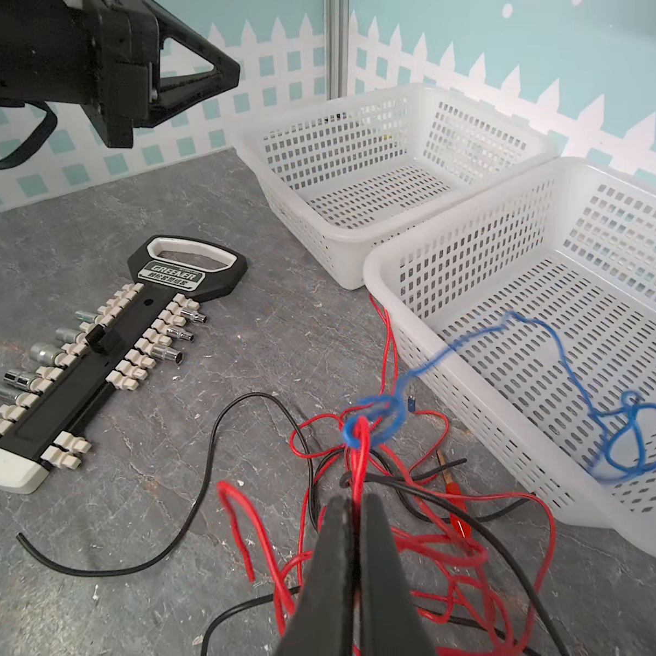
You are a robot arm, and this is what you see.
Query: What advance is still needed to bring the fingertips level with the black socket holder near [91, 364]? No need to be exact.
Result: around 22 centimetres
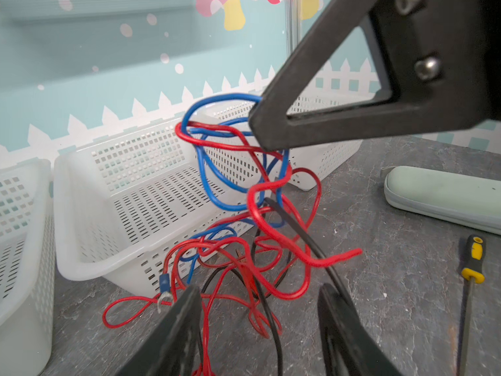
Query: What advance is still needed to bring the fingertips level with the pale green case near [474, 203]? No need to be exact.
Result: around 17 centimetres
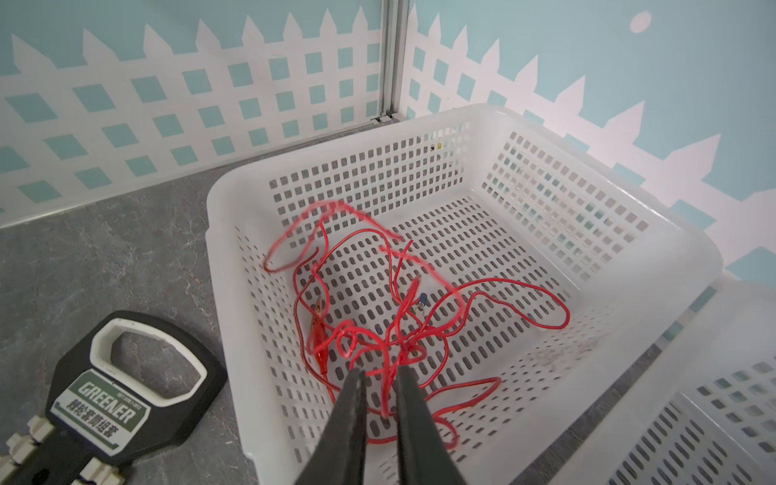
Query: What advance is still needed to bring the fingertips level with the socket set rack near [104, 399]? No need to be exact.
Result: around 7 centimetres
